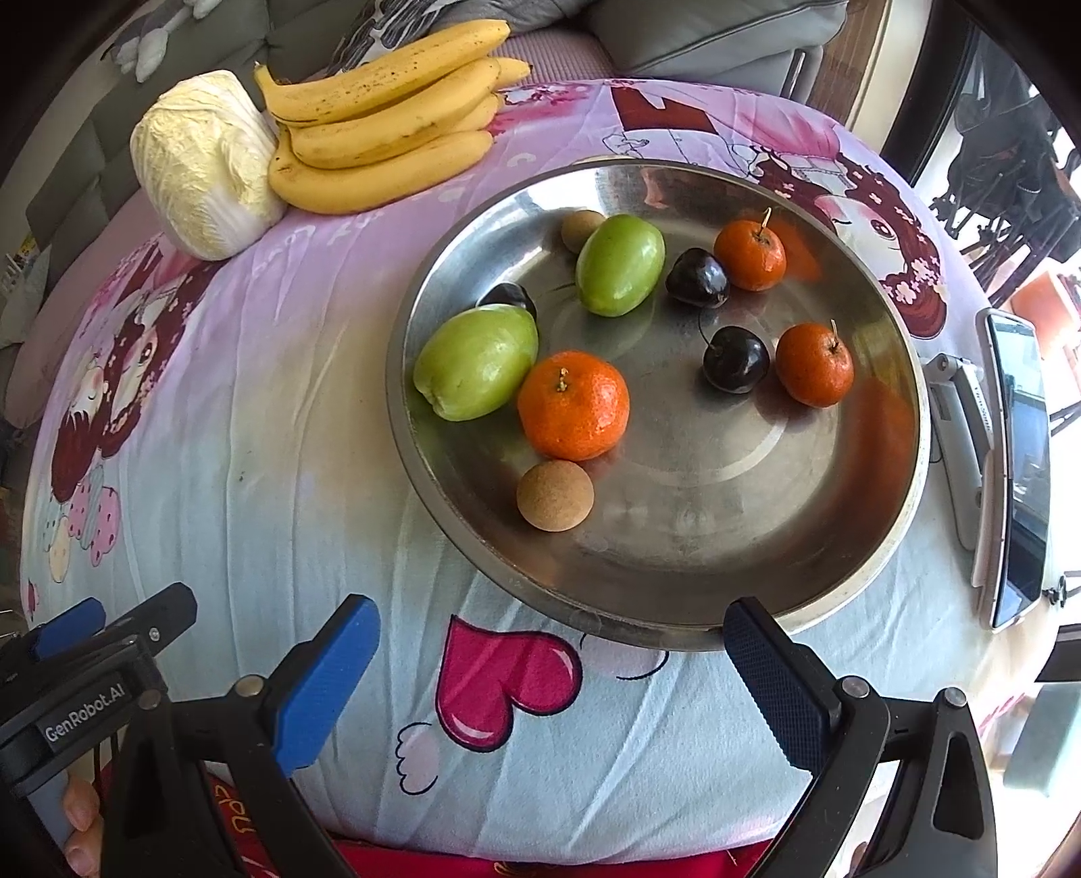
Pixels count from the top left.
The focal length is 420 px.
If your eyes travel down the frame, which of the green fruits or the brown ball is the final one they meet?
the brown ball
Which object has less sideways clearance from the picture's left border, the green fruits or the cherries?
the green fruits
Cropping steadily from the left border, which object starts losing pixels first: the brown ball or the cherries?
the brown ball
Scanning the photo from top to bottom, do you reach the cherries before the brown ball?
yes
